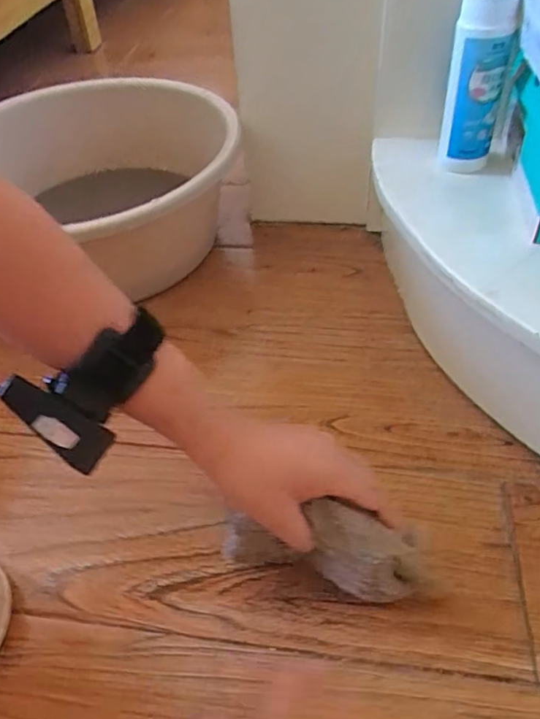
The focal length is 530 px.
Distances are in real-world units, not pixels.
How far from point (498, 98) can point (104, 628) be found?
558mm

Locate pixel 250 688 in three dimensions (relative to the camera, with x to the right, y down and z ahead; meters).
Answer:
(-0.013, 0.219, 0.357)

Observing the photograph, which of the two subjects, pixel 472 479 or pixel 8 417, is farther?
pixel 8 417

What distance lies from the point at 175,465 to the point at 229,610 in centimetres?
13.6

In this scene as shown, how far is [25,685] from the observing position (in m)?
0.36

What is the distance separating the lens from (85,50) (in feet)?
4.21

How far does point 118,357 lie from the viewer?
0.30 metres

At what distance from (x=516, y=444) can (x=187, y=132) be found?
53.1 cm

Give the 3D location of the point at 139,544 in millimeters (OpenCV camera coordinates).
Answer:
(-105, 148, 426)

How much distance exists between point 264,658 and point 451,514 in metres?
0.18

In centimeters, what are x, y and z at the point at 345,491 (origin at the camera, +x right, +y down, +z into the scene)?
(4.9, 8.5, 34.5)

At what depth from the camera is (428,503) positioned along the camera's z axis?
1.451 ft

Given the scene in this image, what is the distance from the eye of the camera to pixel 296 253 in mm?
670

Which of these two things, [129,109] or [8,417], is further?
[129,109]

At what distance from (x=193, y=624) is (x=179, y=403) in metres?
0.18

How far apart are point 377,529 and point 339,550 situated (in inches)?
1.09

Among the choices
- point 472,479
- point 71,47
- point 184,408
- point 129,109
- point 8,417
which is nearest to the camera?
point 184,408

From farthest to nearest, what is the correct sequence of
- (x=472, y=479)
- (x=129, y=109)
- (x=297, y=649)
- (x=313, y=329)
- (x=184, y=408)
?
(x=129, y=109), (x=313, y=329), (x=472, y=479), (x=297, y=649), (x=184, y=408)

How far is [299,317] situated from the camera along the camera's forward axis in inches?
23.40

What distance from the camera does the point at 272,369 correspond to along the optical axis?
21.53 inches

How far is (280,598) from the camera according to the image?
0.39 m

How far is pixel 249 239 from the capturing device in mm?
686

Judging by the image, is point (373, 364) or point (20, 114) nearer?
point (373, 364)
